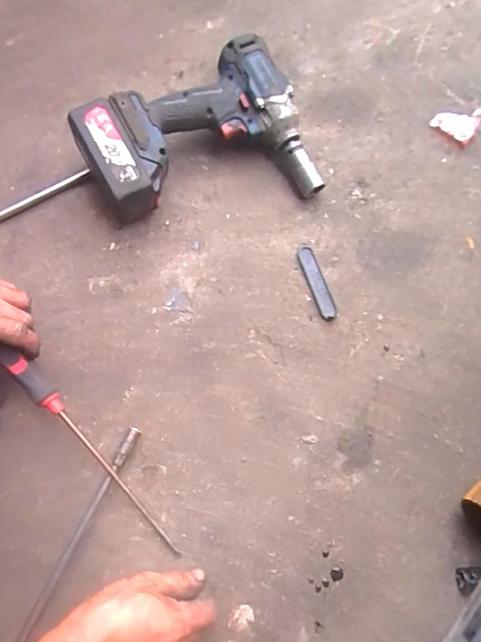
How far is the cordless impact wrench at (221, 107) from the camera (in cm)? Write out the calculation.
Edges: (91, 175), (291, 86)
Physical size across the view ≈ 25.0 cm
Apparent size = √((291 - 91)² + (175 - 86)²) = 219 px
Focal length ≈ 450 px
Distance = focal length × physical size / apparent size = 450 × 25.0 / 219 = 51.4 cm
